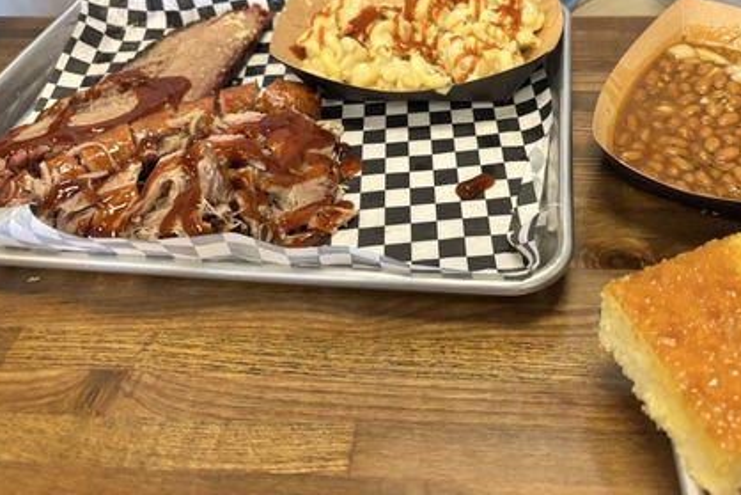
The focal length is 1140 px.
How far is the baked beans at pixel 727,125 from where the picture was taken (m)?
0.527 m
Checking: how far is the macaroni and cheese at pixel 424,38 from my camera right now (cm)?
58.8 cm
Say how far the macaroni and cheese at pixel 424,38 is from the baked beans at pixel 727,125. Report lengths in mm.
161 mm
